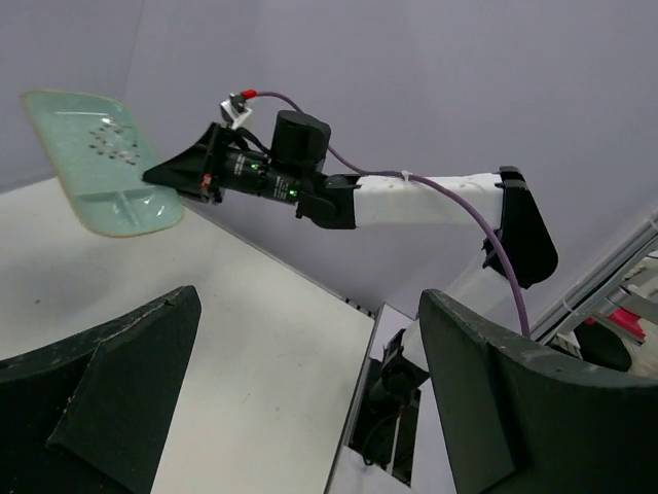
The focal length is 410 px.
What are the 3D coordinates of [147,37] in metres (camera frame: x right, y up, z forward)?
(-0.356, 0.437, 0.818)

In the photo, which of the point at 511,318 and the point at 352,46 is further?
the point at 511,318

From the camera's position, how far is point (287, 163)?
1.680 ft

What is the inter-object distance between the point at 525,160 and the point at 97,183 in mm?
687

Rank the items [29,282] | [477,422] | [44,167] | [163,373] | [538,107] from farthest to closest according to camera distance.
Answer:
1. [44,167]
2. [538,107]
3. [29,282]
4. [163,373]
5. [477,422]

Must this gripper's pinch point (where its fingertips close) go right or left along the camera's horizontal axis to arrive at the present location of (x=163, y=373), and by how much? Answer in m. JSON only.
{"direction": "left", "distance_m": 0.042}

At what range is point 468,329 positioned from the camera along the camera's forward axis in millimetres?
99

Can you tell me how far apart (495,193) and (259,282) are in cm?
50.2

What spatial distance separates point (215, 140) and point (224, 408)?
37.0cm

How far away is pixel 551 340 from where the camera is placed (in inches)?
32.89

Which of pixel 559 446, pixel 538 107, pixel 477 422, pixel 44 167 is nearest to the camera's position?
pixel 559 446

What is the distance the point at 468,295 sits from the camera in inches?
21.07

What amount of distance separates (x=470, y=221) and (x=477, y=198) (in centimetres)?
3.1

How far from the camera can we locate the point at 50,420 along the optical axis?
72mm

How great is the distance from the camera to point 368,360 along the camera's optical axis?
2.536 ft

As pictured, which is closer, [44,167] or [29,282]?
[29,282]

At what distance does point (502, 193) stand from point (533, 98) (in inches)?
13.30

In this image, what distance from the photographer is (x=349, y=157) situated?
812mm

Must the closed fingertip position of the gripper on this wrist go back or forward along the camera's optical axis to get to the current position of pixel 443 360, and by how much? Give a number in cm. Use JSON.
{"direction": "back", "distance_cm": 3.2}

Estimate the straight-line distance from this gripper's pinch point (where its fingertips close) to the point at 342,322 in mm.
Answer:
701

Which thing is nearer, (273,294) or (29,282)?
(29,282)

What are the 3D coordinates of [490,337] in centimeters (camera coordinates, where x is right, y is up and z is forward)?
(4.0, -2.0, 9.4)

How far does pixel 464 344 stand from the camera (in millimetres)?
100

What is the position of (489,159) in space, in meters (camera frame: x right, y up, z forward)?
(0.311, 0.169, 0.740)

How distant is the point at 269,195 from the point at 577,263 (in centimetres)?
62.3

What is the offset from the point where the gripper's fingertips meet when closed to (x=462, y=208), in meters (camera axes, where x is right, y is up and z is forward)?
(0.170, 0.066, 0.321)

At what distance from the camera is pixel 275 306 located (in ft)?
2.568
